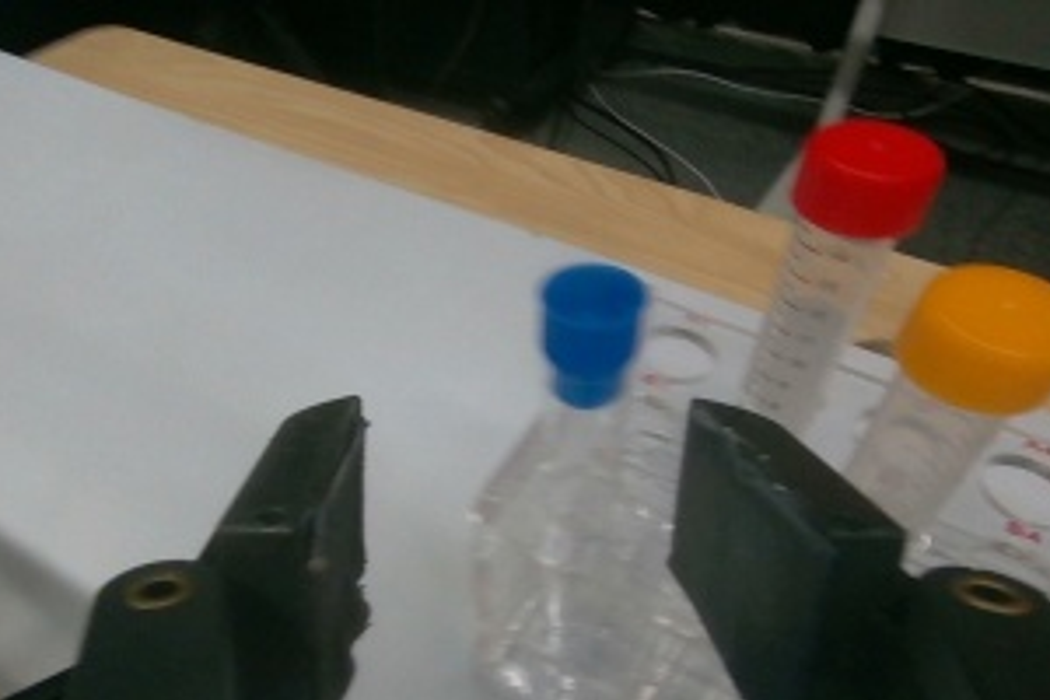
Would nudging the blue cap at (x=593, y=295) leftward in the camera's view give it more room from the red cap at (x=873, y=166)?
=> yes
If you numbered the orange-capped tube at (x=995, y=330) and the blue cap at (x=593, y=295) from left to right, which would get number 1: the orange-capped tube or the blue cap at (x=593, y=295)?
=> the blue cap
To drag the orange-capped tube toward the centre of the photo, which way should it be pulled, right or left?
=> left
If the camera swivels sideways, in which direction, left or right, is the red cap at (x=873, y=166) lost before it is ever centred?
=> left
